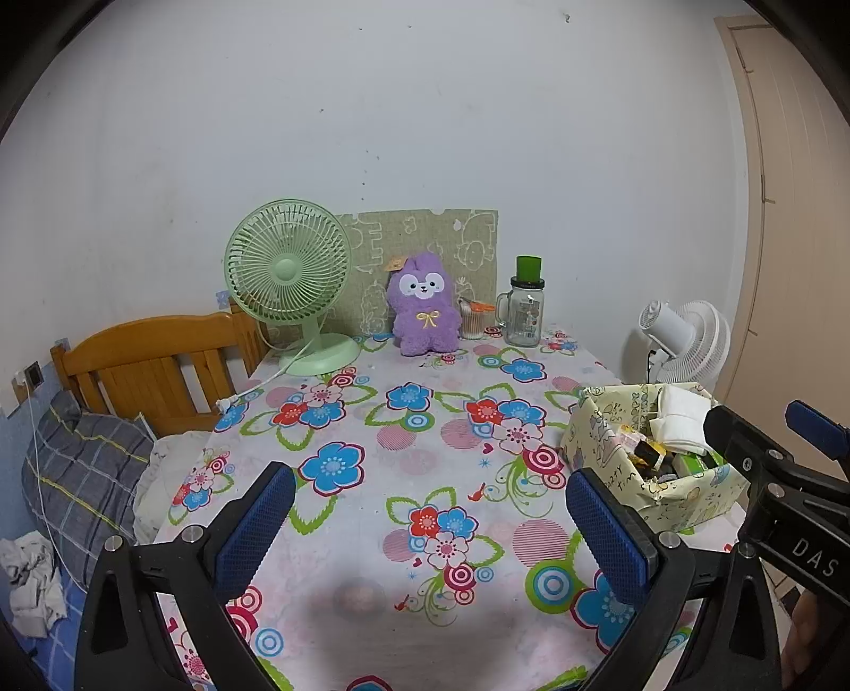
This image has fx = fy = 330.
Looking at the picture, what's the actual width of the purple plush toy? ~12.1 cm
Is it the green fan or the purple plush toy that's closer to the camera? the green fan
